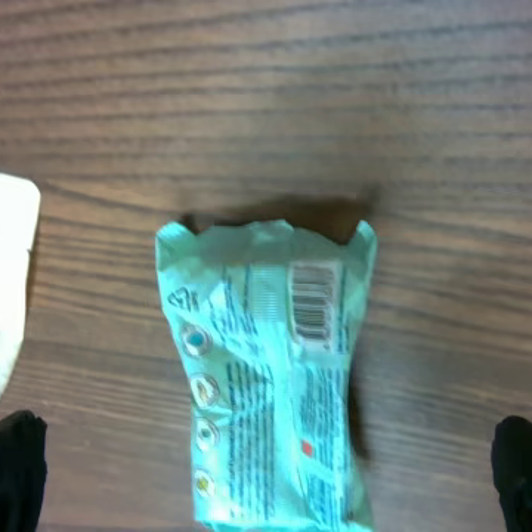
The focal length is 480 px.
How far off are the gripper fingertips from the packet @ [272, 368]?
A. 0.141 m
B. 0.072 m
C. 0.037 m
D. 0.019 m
B

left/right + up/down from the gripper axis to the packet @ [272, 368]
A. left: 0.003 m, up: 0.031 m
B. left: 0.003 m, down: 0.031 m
B

